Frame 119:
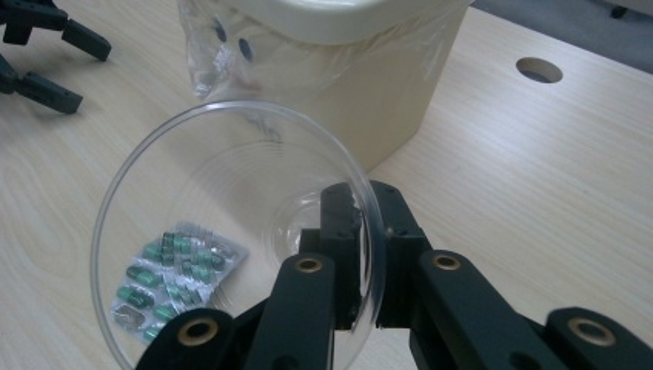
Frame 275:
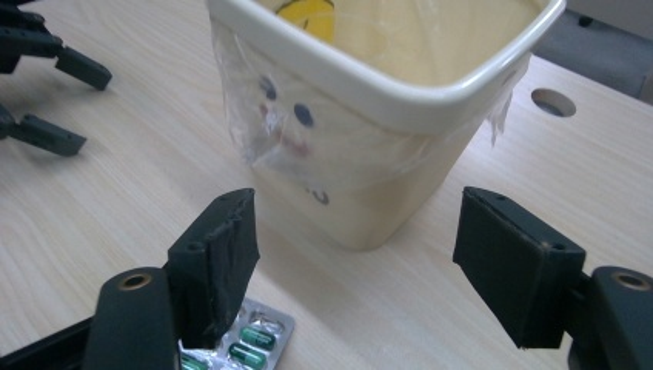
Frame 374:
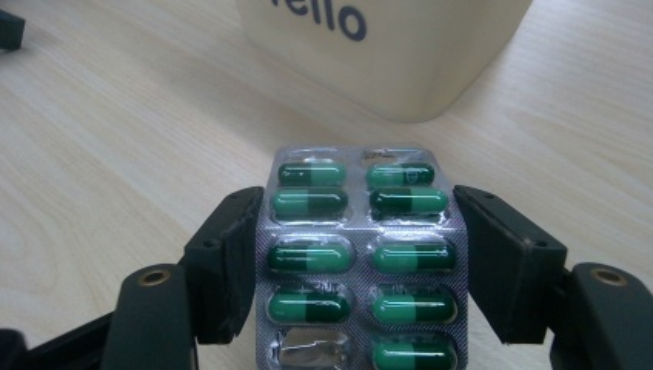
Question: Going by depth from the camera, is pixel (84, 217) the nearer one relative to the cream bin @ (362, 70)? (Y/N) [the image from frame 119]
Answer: N

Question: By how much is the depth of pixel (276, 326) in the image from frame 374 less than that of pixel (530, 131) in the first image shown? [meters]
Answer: 0.230

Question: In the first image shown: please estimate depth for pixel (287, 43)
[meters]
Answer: 0.153

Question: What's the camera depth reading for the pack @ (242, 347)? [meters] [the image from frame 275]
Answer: 0.197

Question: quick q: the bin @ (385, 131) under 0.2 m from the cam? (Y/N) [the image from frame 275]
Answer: Y

